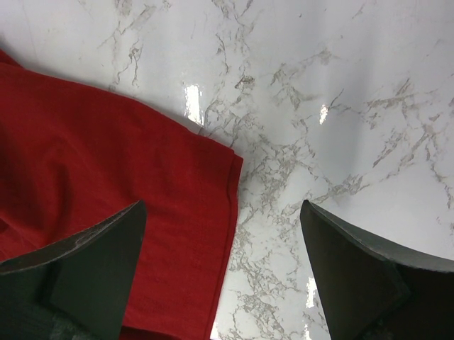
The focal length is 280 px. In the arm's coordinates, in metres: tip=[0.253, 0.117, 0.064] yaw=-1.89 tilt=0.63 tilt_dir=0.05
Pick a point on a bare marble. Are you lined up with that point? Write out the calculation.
Bare marble: at (330, 92)
Spot straight below the gripper: (240, 181)
Offset right in the picture ≈ 0.054 m
Offset up in the picture ≈ 0.060 m
Picture right, in the arm's axes = (cos(yaw), sin(yaw)) = (cos(-1.89), sin(-1.89)) = (-0.314, -0.949)
Picture up, in the arm's axes = (-sin(yaw), cos(yaw)) = (0.949, -0.314)
Move = offset right × picture right + offset up × picture up = 0.054 × (-0.314, -0.949) + 0.060 × (0.949, -0.314) = (0.040, -0.070) m
Target = tip + move = (0.253, 0.117) + (0.040, -0.070) = (0.293, 0.047) m
Distance to move = √(0.040² + (-0.070)²) = 0.081 m
Lined up (within 0.02 m)? 0.081 ≥ 0.02, so no
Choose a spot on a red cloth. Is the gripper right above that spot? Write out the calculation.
Red cloth: at (86, 151)
Spot straight below the gripper: (240, 181)
Offset right in the picture ≈ -0.108 m
Offset up in the picture ≈ 0.020 m
Picture right, in the arm's axes = (cos(yaw), sin(yaw)) = (cos(-1.89), sin(-1.89)) = (-0.314, -0.949)
Picture up, in the arm's axes = (-sin(yaw), cos(yaw)) = (0.949, -0.314)
Move = offset right × picture right + offset up × picture up = -0.108 × (-0.314, -0.949) + 0.020 × (0.949, -0.314) = (0.053, 0.096) m
Target = tip + move = (0.253, 0.117) + (0.053, 0.096) = (0.306, 0.213) m
Distance to move = √(0.053² + 0.096²) = 0.110 m
Lined up (within 0.02 m)? 0.110 ≥ 0.02, so no
